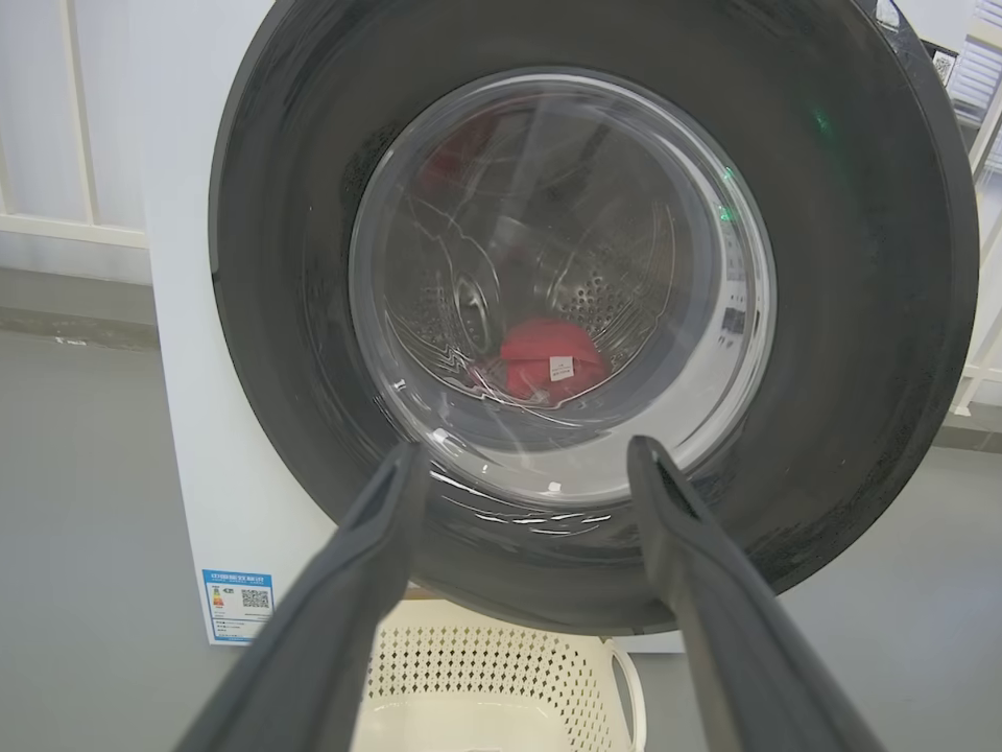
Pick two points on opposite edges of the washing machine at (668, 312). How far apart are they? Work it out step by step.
Real span ~ 50.4 cm
Edges: (158, 321), (973, 307)
Apparent span = sqrt((973 - 158)**2 + (321 - 307)**2) = 815 px
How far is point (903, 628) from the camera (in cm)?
73.3
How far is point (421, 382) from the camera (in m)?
0.44
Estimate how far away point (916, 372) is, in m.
0.26
